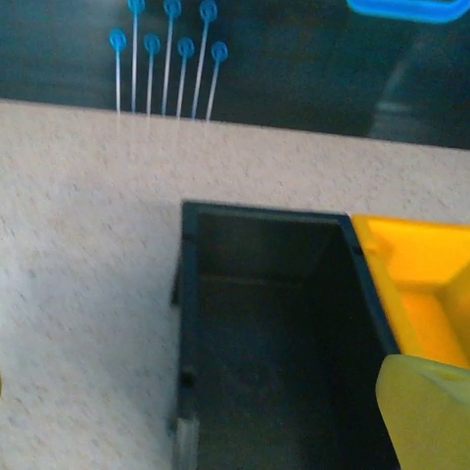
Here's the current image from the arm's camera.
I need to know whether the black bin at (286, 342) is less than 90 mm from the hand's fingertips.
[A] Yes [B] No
B
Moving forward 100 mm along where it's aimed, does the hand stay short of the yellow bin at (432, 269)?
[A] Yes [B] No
A
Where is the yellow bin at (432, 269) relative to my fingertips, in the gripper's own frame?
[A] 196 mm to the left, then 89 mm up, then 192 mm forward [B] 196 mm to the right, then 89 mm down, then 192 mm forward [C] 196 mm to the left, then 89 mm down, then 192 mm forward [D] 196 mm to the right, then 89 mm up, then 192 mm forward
B
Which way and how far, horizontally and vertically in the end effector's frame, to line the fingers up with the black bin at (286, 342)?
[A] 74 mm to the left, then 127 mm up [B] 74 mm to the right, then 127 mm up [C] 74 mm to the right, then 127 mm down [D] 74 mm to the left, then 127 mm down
C
